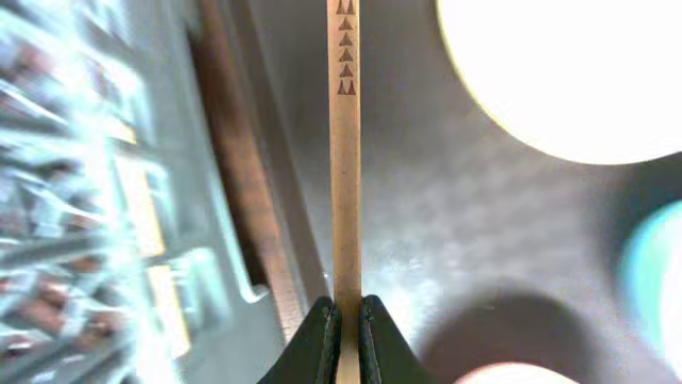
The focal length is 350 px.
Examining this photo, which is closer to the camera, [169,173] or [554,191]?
[169,173]

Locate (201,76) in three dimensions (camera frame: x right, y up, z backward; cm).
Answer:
(-8.1, 6.6, -19.7)

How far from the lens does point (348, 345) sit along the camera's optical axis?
8.7cm

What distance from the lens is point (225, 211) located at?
0.17 metres

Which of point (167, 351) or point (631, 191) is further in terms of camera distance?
point (631, 191)

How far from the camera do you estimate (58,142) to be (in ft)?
0.61

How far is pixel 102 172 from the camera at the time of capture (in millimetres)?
106

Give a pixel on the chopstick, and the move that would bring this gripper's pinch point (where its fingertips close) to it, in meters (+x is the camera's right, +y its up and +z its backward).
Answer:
(343,160), offset (0.001, 0.041, 0.013)

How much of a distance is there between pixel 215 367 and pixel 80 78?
0.354ft

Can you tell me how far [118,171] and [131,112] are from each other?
0.04 metres

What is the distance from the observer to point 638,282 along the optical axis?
185 mm

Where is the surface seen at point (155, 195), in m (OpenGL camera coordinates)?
(-0.074, -0.001, -0.134)

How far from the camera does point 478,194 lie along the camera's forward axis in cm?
19.6

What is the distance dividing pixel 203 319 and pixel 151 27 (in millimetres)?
125

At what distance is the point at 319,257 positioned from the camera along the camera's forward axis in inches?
7.76

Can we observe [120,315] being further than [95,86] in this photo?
Yes

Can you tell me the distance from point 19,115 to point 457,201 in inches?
9.70

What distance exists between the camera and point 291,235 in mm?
197
